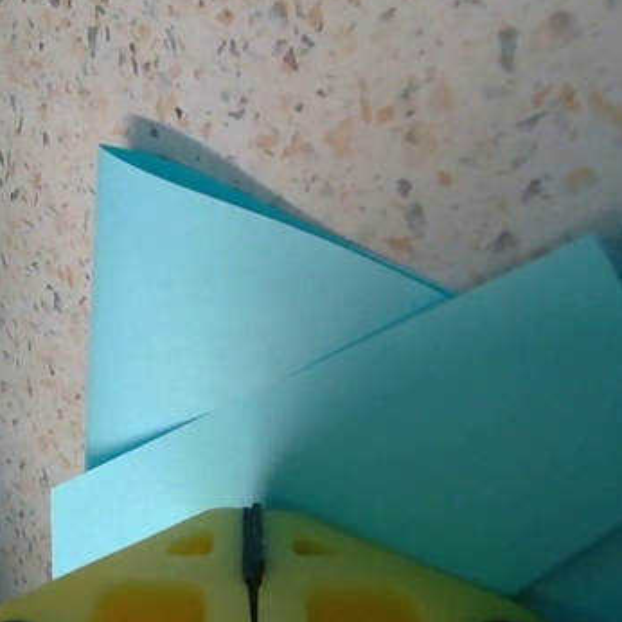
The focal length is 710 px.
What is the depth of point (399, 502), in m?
0.077
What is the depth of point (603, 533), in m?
0.061
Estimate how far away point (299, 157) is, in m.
0.079
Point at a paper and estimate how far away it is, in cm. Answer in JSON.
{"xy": [216, 297], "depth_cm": 9.2}
